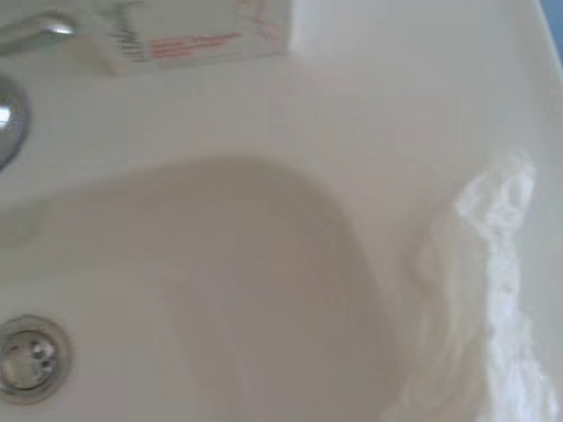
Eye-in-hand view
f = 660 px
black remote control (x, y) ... Not visible.
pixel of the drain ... 25,357
